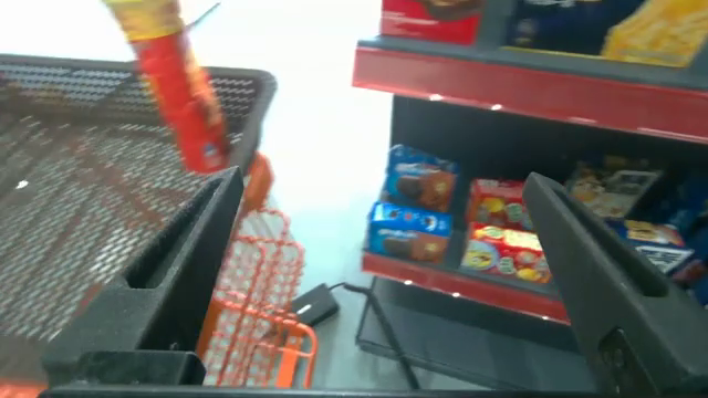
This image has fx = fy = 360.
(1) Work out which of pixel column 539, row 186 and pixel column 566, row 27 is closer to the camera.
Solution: pixel column 539, row 186
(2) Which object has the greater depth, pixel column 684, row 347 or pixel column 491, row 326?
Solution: pixel column 491, row 326
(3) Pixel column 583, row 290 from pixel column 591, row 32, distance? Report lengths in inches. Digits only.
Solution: 12.1
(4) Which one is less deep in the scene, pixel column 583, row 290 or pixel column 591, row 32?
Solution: pixel column 583, row 290
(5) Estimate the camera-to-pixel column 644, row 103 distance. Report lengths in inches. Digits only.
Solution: 12.2
